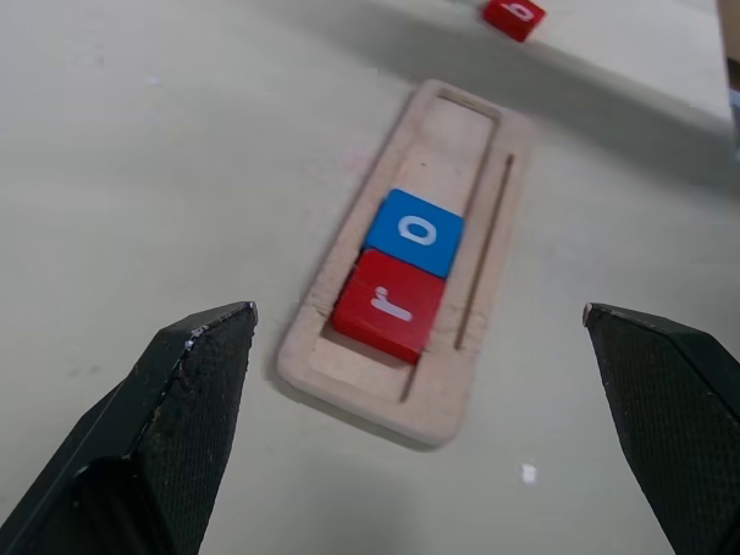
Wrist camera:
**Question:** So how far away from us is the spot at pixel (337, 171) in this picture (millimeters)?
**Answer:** 191 mm

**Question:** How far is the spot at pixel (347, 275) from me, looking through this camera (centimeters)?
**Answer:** 16.1 cm

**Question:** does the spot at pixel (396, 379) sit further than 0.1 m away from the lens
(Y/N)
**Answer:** Y

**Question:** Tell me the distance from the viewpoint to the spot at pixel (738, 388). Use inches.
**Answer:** 2.5 in

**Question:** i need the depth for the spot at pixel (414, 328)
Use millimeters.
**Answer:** 153 mm

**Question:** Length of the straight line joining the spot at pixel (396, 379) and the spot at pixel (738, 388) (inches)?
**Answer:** 3.8 in

